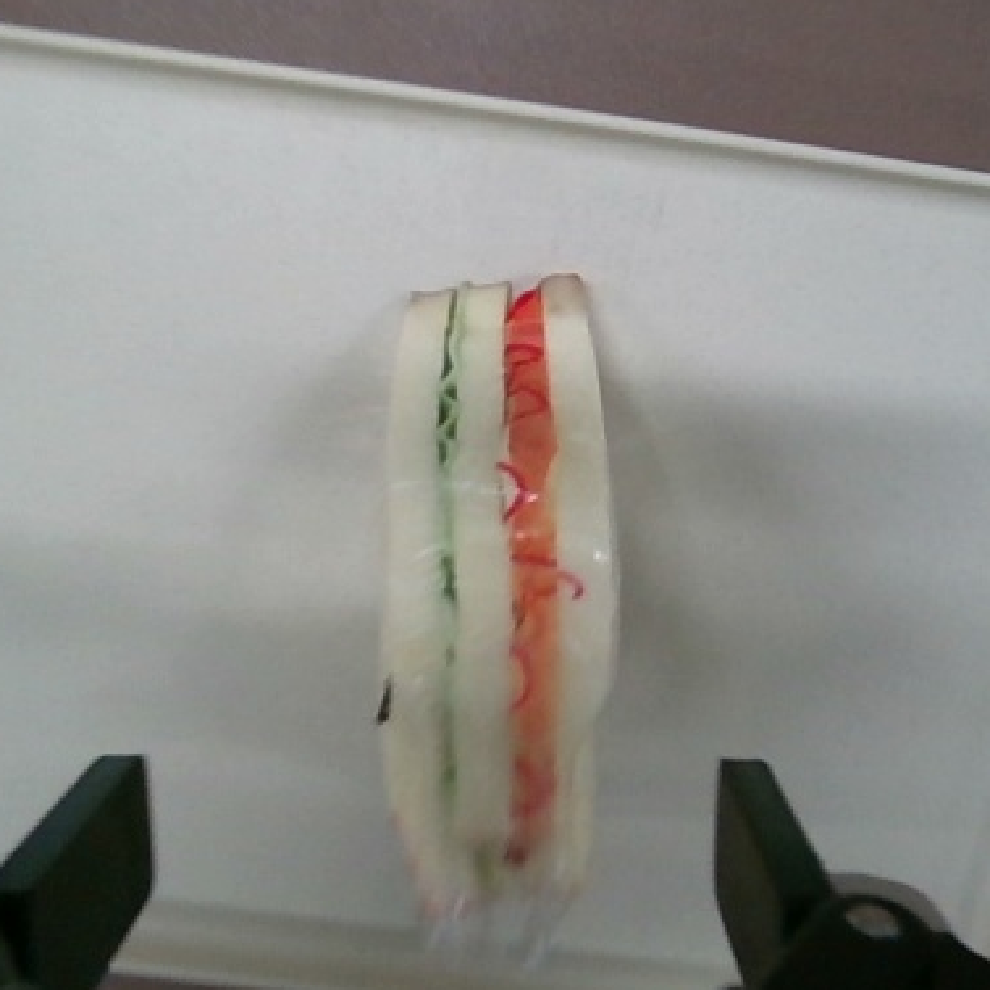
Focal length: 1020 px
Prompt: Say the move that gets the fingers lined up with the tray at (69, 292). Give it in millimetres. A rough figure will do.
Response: Depth aside, aligning with the tray at (69, 292) needs a move of 105 millimetres left and 76 millimetres up.

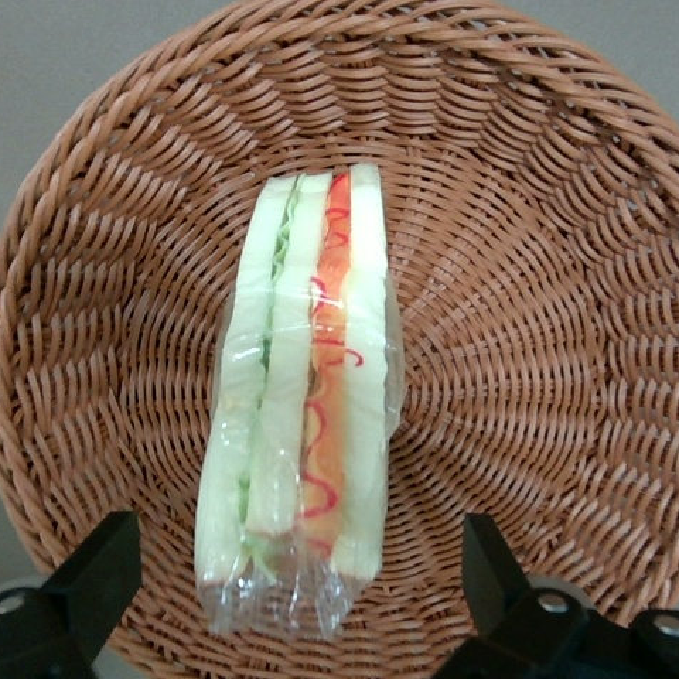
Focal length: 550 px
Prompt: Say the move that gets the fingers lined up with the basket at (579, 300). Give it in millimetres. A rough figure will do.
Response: Depth aside, aligning with the basket at (579, 300) needs a move of 114 millimetres right and 59 millimetres up.

